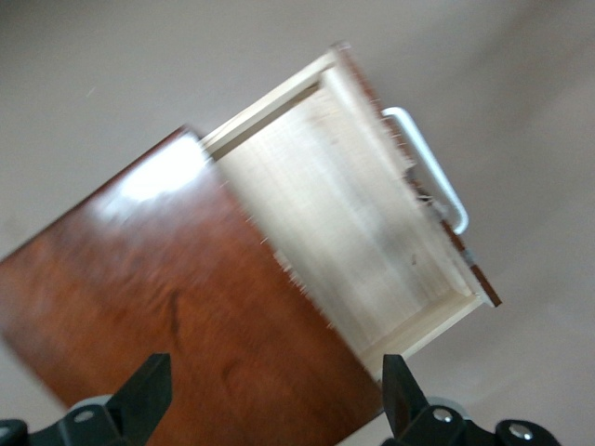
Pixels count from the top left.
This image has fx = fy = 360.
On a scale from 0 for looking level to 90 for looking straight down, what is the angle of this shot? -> 82 deg
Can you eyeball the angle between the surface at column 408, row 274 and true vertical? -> 88 deg
